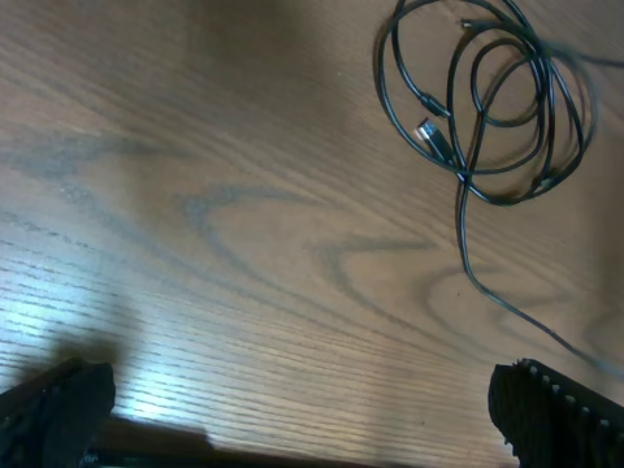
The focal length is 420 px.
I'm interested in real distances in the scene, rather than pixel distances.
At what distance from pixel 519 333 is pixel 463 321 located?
0.250ft

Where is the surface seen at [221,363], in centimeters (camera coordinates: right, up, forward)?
(-6.6, -9.4, 30.6)

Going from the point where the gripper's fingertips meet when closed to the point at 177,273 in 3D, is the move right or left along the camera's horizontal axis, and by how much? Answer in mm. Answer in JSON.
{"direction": "left", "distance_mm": 90}

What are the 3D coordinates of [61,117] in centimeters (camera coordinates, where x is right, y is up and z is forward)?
(-15.3, 7.1, 25.4)

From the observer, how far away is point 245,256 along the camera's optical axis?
30.7cm

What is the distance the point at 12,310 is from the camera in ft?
0.826

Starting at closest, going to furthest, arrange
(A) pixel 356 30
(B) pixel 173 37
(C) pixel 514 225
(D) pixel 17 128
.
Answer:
(D) pixel 17 128 < (B) pixel 173 37 < (A) pixel 356 30 < (C) pixel 514 225

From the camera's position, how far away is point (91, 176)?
26.3 centimetres

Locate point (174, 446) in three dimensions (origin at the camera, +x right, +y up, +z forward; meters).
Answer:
(-0.098, -0.152, 0.298)

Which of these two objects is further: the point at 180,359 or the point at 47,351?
the point at 180,359

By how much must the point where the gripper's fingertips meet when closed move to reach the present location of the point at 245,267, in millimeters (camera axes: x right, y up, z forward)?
(-46, 10, 212)

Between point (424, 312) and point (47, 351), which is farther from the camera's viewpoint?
point (424, 312)

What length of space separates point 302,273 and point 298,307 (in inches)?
1.04

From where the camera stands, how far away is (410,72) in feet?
1.149

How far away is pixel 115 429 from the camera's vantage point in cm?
28.1

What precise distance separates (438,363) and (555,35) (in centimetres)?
33.6

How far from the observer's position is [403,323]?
14.44 inches

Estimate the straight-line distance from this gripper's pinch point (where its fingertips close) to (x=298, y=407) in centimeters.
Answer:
26.0

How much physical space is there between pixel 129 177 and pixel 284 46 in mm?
144

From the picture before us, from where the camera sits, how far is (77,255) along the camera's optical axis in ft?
0.864

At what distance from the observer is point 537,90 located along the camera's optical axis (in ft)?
1.338

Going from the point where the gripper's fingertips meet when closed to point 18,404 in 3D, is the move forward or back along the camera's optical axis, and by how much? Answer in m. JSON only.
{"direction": "back", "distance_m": 0.028}

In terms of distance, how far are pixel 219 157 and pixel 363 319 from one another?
17.3 cm

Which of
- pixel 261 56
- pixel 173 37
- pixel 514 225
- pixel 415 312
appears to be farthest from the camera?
pixel 514 225

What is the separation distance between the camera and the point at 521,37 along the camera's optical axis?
1.292 feet

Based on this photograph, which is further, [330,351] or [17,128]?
[330,351]

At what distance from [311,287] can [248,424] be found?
0.373 ft
